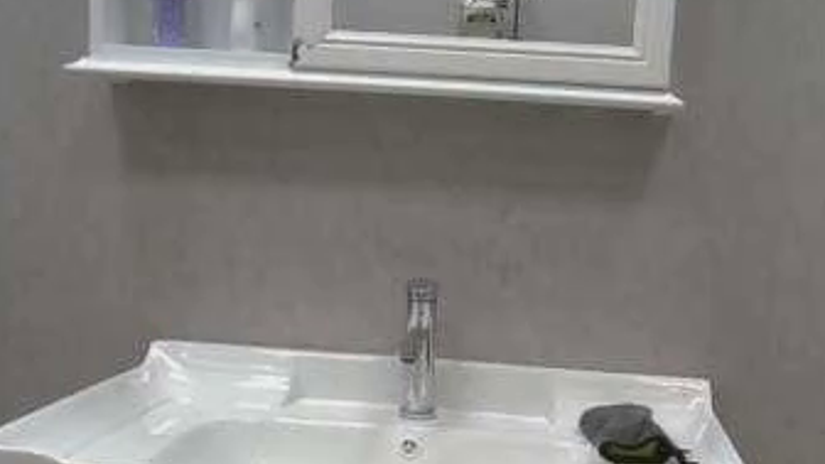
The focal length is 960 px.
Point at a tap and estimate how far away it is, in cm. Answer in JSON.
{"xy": [418, 352], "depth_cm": 124.2}
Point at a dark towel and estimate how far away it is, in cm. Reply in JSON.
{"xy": [619, 433], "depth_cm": 116.1}
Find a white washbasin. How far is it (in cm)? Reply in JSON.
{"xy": [227, 428], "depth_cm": 121.6}
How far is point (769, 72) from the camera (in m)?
1.265
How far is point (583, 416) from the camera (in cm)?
127.5
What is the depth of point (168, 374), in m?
1.318
